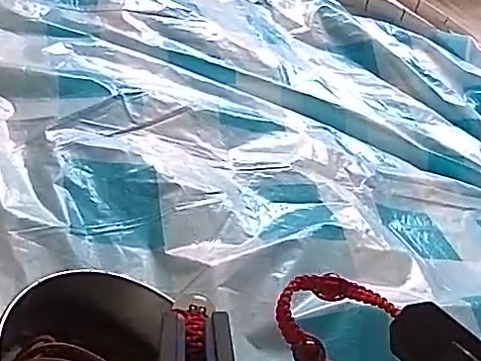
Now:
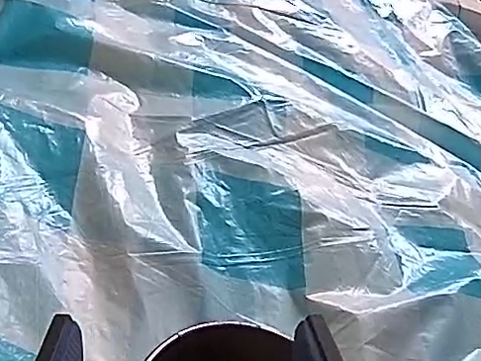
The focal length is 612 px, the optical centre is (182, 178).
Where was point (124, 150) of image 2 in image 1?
[2, 150]
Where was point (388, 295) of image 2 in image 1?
[239, 245]
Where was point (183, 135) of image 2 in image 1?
[51, 132]
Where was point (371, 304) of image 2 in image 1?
[224, 253]
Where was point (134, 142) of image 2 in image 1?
[10, 143]
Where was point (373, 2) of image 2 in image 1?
out of view
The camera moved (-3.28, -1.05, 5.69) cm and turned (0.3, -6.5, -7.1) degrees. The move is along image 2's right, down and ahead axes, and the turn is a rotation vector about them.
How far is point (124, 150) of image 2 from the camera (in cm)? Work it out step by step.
Same point in image 1: (2, 150)
Lens distortion: too large to triangulate
Depth by eye ≈ 28.1 cm
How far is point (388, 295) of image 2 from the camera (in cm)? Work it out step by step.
Same point in image 1: (239, 245)
Lens distortion: too large to triangulate
Depth by eye ≈ 27.8 cm
